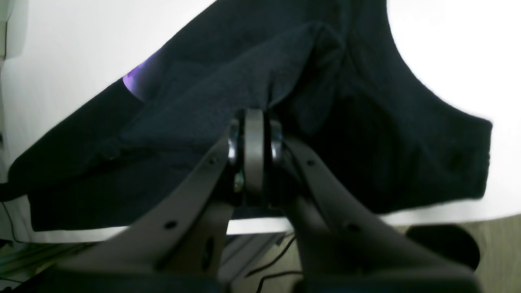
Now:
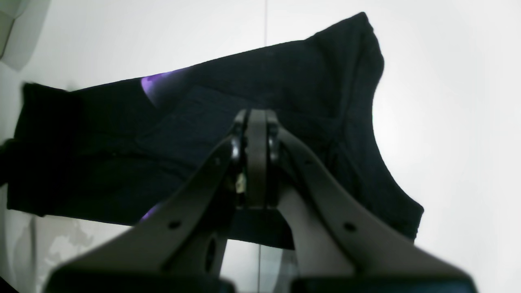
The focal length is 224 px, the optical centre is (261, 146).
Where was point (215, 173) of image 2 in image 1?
on the gripper
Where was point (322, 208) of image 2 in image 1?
on the gripper
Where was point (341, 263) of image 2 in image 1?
on the gripper
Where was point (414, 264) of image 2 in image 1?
on the gripper
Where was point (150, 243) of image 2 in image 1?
on the gripper
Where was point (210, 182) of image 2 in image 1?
on the gripper
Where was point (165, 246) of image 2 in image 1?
on the gripper
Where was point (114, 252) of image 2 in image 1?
on the gripper
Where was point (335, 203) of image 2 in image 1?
on the gripper
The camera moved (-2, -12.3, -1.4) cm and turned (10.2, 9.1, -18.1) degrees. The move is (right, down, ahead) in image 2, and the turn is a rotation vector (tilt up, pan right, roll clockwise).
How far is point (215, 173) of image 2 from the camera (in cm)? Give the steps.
Same point in image 1: it moves with the camera, so can't triangulate
Depth ≈ 7.9 cm
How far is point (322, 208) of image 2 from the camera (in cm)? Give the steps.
Same point in image 1: it moves with the camera, so can't triangulate
Depth ≈ 6.4 cm
